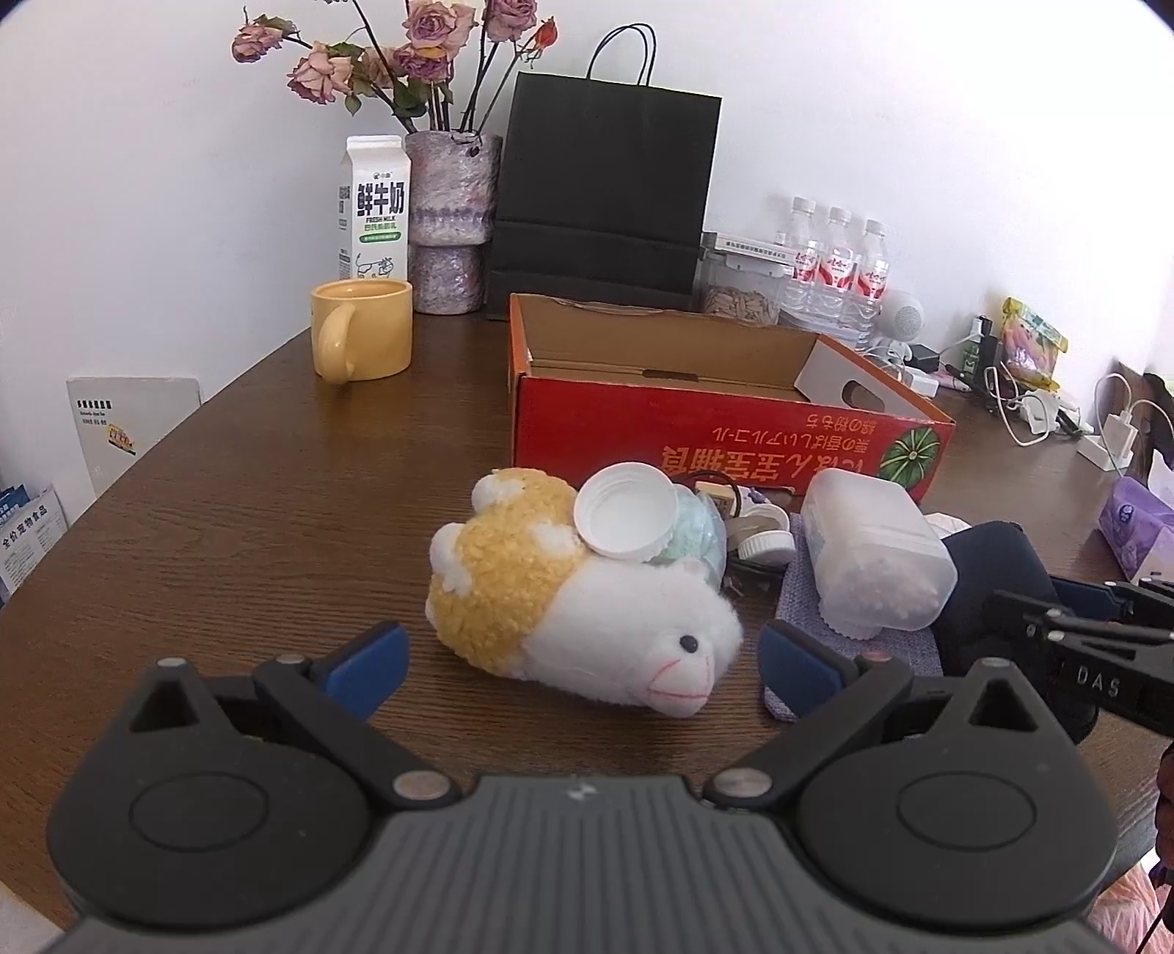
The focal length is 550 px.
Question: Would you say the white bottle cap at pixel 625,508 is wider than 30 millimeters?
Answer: Yes

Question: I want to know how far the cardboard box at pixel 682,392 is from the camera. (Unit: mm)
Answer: 302

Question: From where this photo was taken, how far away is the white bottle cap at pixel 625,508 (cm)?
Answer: 21.2

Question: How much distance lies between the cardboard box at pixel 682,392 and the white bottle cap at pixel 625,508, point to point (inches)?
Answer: 4.6

